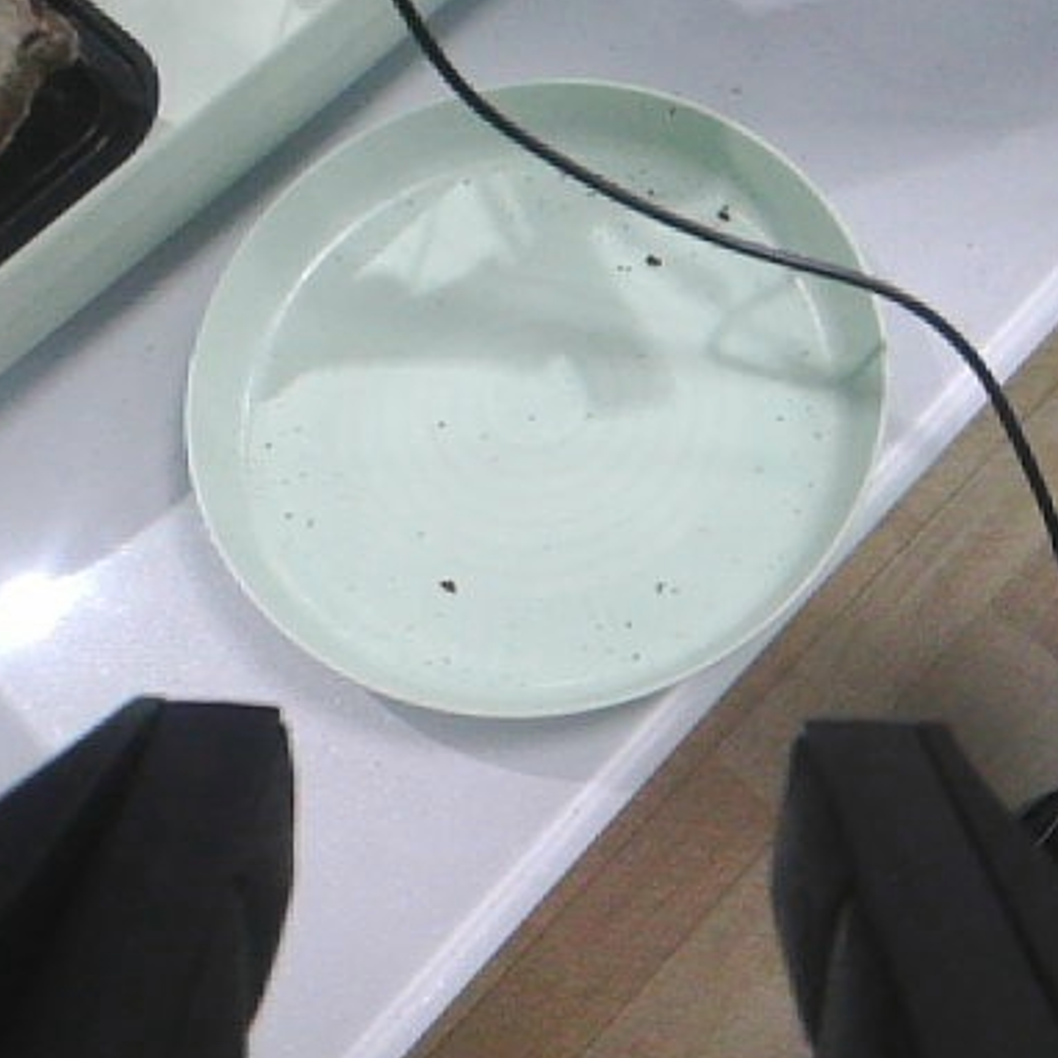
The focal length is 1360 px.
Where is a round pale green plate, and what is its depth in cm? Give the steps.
Position in the image: (527, 444)
Endpoints: (214, 303), (806, 581)
Size in the image = √((806 - 214)² + (581 - 303)²) = 654 px
Real size ≈ 17.9 cm
Depth = focal length · real size / size in the image = 1360 · 17.9 / 654 = 37.2 cm
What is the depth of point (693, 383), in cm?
36.8
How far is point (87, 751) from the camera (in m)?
0.101
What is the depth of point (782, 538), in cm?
34.7
